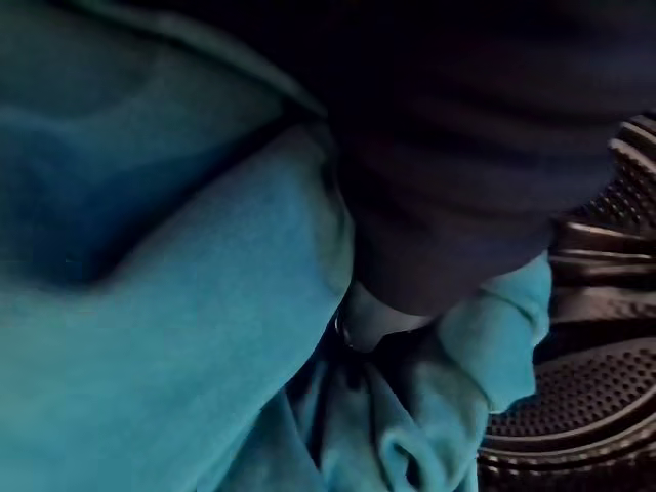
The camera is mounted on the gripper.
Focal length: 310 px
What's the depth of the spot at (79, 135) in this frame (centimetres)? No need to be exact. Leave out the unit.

7

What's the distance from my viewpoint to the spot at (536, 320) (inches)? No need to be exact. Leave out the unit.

4

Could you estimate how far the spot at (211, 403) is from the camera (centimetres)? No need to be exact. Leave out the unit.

7

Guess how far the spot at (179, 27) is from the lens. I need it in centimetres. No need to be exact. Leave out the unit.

7

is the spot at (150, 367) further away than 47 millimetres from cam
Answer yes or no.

yes

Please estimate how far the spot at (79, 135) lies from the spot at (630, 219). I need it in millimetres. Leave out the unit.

532

